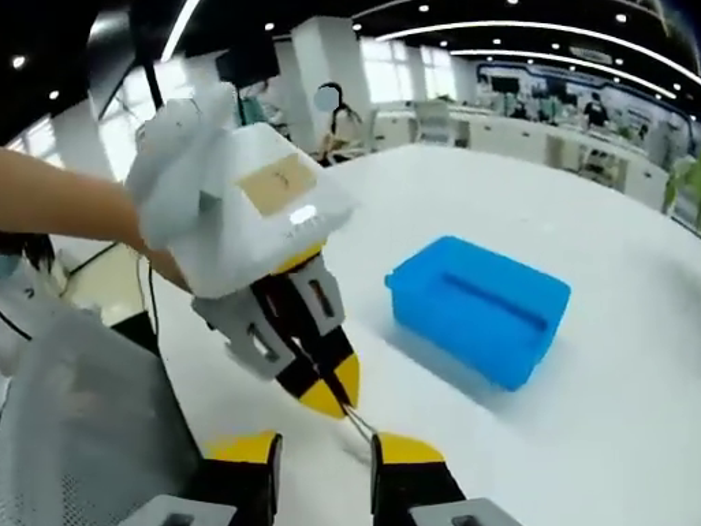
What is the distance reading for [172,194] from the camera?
0.252 ft

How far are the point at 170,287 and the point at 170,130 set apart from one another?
454mm

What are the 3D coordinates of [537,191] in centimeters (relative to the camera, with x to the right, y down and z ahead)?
(46.2, -18.7, 59.1)

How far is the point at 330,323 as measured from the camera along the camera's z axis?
175mm

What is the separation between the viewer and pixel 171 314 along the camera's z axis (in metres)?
0.365

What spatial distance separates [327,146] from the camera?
86.51 inches

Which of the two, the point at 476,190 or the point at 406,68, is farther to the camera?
the point at 406,68

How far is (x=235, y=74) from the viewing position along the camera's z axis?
5.206ft

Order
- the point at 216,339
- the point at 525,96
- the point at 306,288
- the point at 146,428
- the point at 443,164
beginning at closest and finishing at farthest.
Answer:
the point at 306,288, the point at 146,428, the point at 216,339, the point at 443,164, the point at 525,96

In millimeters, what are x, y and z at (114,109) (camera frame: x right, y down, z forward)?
(-3351, -2447, 2750)

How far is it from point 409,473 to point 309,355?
11.8cm

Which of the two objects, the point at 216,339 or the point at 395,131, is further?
the point at 395,131

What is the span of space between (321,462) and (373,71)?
551.0 centimetres

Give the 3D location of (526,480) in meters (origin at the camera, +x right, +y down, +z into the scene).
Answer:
(0.136, 0.151, 0.137)

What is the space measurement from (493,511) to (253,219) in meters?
0.108

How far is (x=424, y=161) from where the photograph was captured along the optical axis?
87.6 cm

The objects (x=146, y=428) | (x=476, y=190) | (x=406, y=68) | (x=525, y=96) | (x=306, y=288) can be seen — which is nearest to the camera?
(x=306, y=288)

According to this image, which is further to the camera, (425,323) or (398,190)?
(398,190)

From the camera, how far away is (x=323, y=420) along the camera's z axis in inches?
8.36

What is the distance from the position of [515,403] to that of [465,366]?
0.199ft

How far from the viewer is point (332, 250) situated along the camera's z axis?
1.476ft

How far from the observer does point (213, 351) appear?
11.54 inches

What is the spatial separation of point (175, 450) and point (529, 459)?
0.318m
